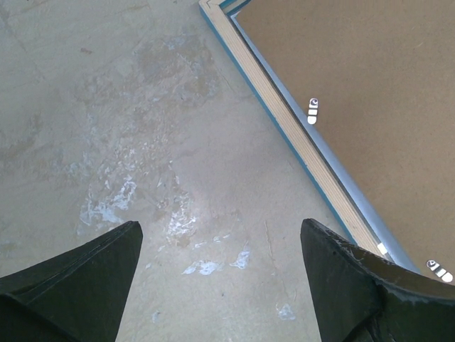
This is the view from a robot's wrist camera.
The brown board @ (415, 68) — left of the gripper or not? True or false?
False.

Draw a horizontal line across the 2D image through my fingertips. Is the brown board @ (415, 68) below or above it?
The brown board @ (415, 68) appears above the fingertips in the 2D image.

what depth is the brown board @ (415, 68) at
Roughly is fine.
28 centimetres, roughly.

